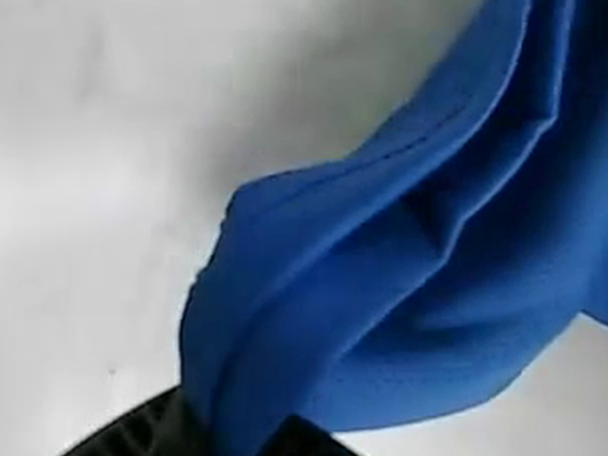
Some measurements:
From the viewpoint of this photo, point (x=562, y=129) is 7 inches away.
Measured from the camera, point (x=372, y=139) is 7 inches away.
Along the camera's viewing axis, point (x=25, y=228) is 8 inches out.
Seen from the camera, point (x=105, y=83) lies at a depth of 7 inches.
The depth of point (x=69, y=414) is 8 inches.
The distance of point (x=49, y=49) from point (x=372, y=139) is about 3 inches.
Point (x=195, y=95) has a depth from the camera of 7 inches.
